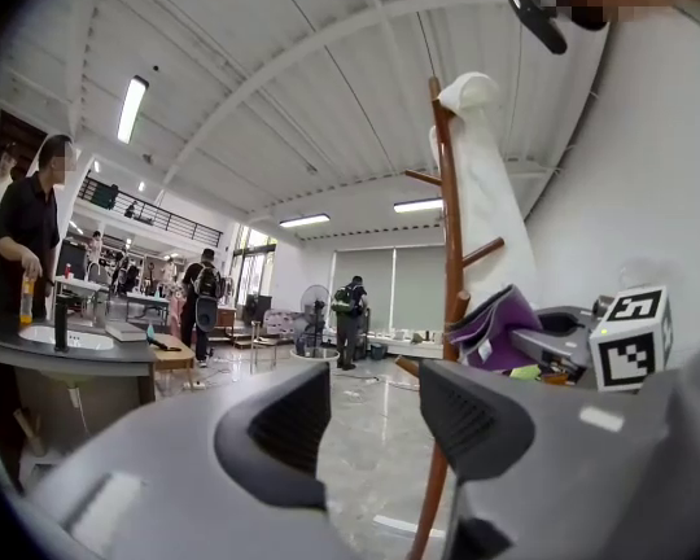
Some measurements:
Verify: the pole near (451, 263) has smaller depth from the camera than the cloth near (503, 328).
no
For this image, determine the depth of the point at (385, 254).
approximately 4.3 metres
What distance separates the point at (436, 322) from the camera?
approximately 3.8 metres
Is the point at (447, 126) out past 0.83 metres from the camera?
no
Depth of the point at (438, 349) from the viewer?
approximately 3.5 metres
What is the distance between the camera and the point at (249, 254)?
approximately 5.2 metres
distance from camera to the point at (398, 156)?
approximately 2.0 metres
